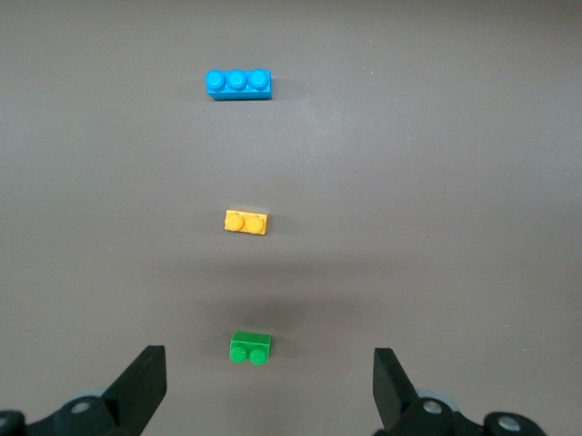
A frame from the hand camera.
Is the straight-line separation between the blue three-stud brick @ (237,84) and the gripper's fingertips more than 70 cm?
(A) Yes
(B) No
Answer:
(B) No
Does shifting the gripper rightward move it away from the green two-stud brick @ (250,348)?
(A) No
(B) Yes
Answer:
(B) Yes
Would moving right or moving left take the gripper toward the yellow block @ (246,222)?
(A) right
(B) left
Answer:
(B) left
Going by the picture alone, is the blue three-stud brick @ (237,84) up or down from the green two-stud brick @ (250,348)? Select one.
(A) up
(B) down
Answer:
(A) up
Which way, up or down in the image, would the yellow block @ (246,222) have to slide to end up at the blue three-stud brick @ (237,84)?
(A) down
(B) up
Answer:
(B) up
